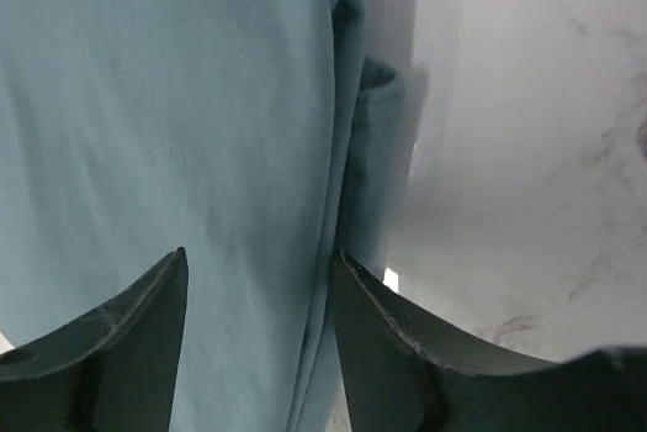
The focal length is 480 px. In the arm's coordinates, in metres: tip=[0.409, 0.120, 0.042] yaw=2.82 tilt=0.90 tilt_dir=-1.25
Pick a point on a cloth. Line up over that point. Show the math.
Cloth: pixel (152, 96)
Spot straight below the gripper: (262, 262)
Offset right in the picture: about -0.048 m
Offset up in the picture: about 0.052 m
Picture right, in the arm's axes = (cos(yaw), sin(yaw)) = (cos(2.82), sin(2.82)) = (-0.949, 0.316)
Picture up, in the arm's axes = (-sin(yaw), cos(yaw)) = (-0.316, -0.949)
Move = offset right * picture right + offset up * picture up = -0.048 * (-0.949, 0.316) + 0.052 * (-0.316, -0.949) = (0.029, -0.065) m
Target = tip + move = (0.409, 0.120) + (0.029, -0.065) = (0.438, 0.055) m
Distance to move = sqrt(0.029^2 + (-0.065)^2) = 0.071 m
Lined up to begin with (within 0.02 m)? 0.071 >= 0.02, so no
